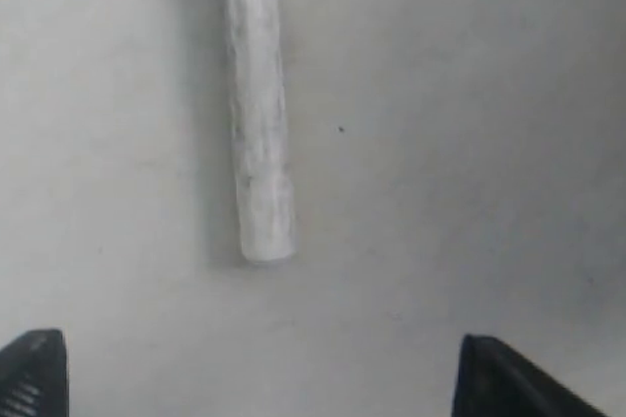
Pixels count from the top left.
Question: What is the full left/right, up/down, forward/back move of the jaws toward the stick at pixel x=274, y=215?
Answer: 0.1 in to the right, 0.5 in up, 2.0 in forward.

